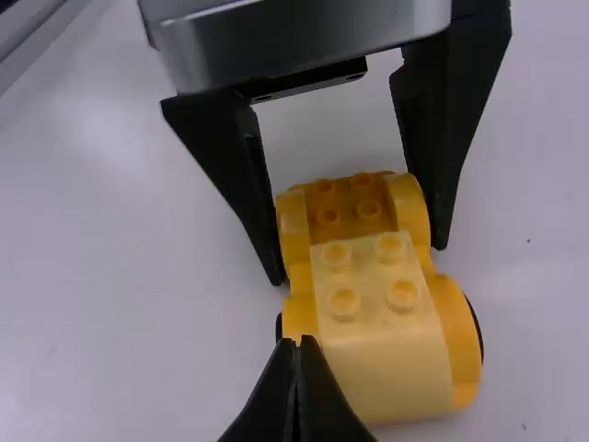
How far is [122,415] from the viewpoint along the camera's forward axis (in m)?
0.127

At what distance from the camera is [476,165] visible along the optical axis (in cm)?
18.6

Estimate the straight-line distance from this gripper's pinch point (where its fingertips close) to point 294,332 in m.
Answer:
0.013

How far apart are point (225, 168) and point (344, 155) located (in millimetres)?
102

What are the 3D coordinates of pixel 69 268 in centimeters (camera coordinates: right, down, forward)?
(-10.9, 2.1, 17.2)

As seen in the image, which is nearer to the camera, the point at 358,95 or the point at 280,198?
the point at 280,198

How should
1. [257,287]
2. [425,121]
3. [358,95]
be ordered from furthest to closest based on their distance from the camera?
[358,95], [257,287], [425,121]

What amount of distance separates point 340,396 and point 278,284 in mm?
84

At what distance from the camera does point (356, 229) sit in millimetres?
138

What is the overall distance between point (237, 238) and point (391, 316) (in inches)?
3.67

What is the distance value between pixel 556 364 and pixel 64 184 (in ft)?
0.836

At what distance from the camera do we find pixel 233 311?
148 mm

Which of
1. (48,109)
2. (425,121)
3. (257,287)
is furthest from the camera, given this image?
(48,109)

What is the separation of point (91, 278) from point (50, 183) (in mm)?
88

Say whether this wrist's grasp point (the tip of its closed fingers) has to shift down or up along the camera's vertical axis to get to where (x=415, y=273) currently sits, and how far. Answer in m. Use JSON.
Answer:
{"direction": "up", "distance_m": 0.021}

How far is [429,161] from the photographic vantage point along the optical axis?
128mm

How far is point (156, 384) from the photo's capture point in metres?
0.133

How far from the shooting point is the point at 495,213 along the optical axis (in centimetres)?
16.5

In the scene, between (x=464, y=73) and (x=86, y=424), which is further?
(x=86, y=424)

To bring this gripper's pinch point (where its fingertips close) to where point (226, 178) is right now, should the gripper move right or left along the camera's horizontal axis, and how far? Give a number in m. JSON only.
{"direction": "left", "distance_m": 0.023}

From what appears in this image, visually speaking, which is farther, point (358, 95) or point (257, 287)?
point (358, 95)

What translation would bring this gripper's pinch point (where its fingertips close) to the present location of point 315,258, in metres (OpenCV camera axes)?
(0.006, -0.024, 0.022)

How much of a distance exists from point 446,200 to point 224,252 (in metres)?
0.098

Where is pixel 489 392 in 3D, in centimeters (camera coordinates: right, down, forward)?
(6.4, 5.6, 11.9)

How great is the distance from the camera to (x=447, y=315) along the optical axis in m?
0.101

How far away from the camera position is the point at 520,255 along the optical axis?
0.150 meters

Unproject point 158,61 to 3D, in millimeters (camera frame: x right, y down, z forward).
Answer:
(-117, -140, 306)
